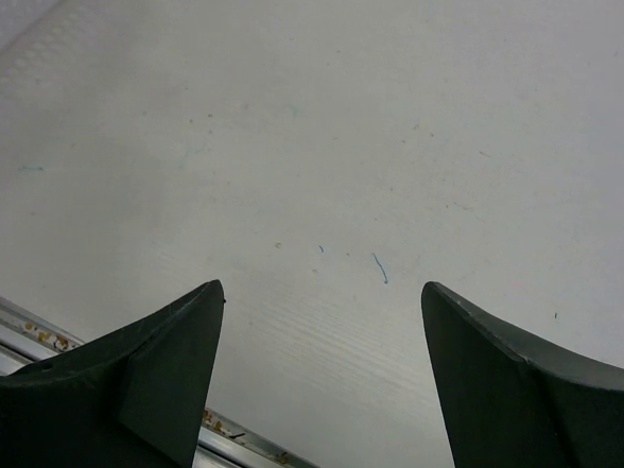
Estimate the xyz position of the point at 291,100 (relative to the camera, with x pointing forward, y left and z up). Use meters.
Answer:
(0.351, 0.017, 0.111)

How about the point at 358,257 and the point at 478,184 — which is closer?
the point at 358,257

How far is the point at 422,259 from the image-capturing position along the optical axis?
30.5cm

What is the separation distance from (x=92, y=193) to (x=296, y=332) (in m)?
0.174

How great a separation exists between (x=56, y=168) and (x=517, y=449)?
331mm

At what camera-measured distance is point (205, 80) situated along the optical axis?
350mm

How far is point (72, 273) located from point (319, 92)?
23.4 centimetres

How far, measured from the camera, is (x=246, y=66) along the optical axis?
0.361m

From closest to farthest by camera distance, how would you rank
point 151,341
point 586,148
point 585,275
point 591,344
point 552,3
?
point 151,341 < point 591,344 < point 585,275 < point 586,148 < point 552,3

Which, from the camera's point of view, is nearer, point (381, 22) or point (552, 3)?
point (381, 22)

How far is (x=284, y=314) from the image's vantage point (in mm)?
279

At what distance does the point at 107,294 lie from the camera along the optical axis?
27.3 centimetres

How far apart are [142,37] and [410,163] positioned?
0.251 meters

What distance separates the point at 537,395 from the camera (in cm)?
6.8

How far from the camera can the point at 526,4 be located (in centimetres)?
43.5

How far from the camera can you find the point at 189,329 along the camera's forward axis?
0.373 feet

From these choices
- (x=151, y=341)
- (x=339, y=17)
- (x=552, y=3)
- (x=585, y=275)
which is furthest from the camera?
(x=552, y=3)

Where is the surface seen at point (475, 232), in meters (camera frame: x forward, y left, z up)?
(0.318, -0.127, 0.001)

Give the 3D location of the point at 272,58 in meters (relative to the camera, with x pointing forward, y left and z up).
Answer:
(0.367, 0.035, 0.152)

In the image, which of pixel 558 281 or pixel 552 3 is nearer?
pixel 558 281

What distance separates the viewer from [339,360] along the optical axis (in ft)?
0.887

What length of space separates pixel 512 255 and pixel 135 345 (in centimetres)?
29.5

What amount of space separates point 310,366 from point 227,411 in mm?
57
